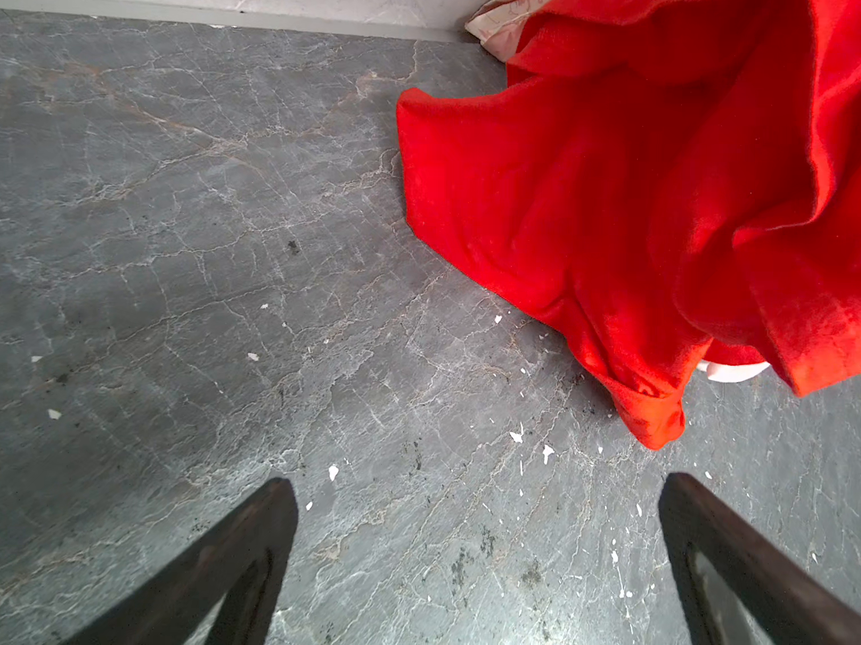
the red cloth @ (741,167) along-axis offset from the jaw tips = 8.8 cm
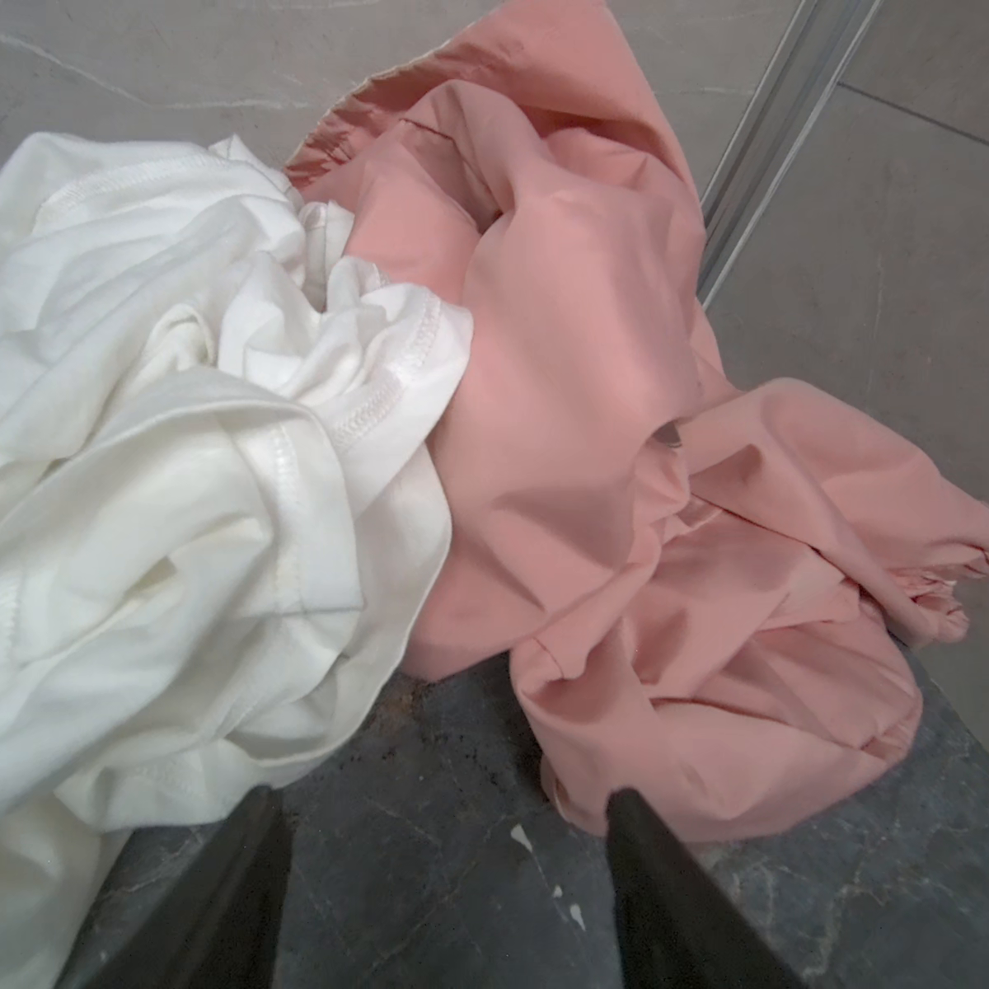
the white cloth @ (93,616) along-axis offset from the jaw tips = 3.7 cm
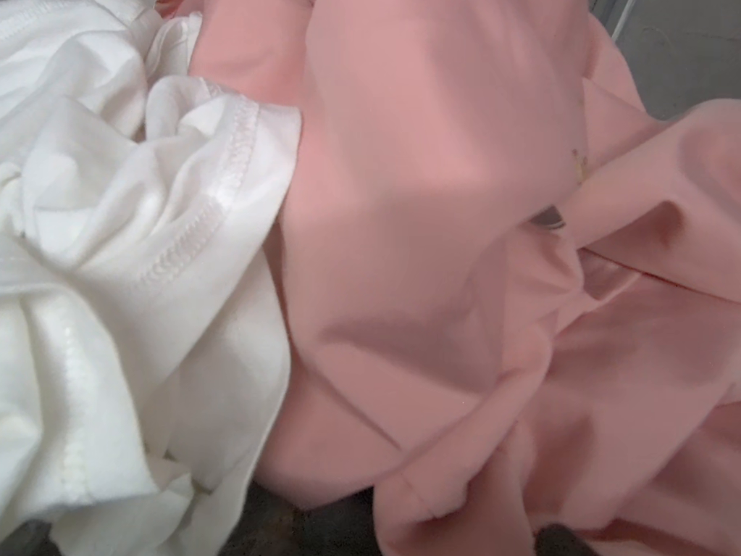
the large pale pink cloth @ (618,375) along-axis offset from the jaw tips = 5.8 cm
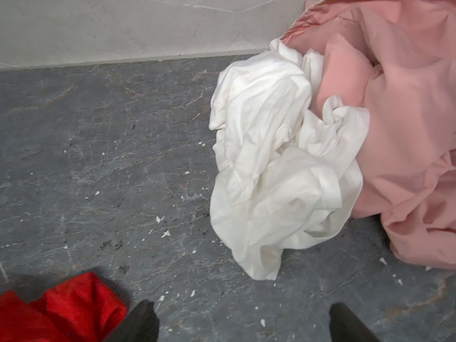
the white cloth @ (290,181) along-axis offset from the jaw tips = 15.2 cm
